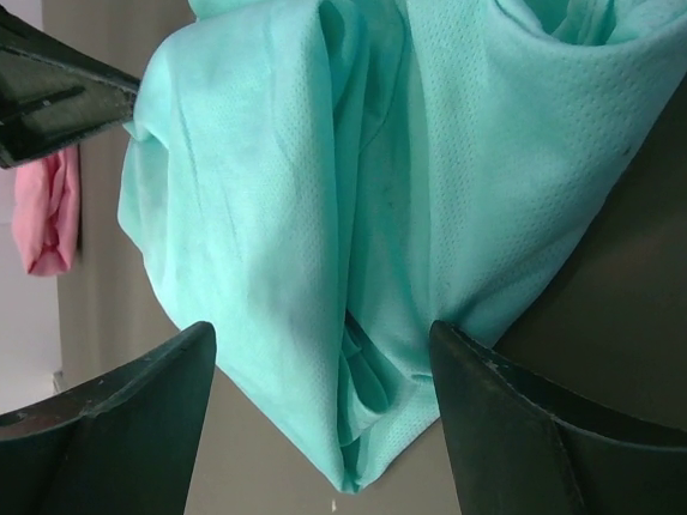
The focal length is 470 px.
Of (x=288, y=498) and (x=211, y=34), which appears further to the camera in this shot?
(x=288, y=498)

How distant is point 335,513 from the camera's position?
0.21 meters

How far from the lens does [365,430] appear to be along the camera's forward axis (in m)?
0.17

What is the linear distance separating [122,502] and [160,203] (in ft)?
0.54

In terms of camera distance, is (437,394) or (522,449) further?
(437,394)

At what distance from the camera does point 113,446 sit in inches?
2.99

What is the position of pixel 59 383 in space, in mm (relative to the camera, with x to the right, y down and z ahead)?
(-453, 202, 730)

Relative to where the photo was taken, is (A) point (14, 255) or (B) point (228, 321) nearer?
(B) point (228, 321)

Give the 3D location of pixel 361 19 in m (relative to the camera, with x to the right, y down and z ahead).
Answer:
(0.005, -0.071, 0.140)

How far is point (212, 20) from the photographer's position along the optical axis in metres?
0.17

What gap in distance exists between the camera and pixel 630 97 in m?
0.09

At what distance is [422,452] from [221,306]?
0.303ft

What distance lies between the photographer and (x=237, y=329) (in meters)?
0.18

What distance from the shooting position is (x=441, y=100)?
4.93 inches

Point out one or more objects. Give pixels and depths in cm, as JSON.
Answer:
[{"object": "teal t-shirt", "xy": [311, 192], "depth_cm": 14.2}, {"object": "pink t-shirt", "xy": [44, 216], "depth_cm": 47.7}]

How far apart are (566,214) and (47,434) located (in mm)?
110

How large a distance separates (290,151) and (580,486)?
0.362ft

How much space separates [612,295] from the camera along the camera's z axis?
113 millimetres
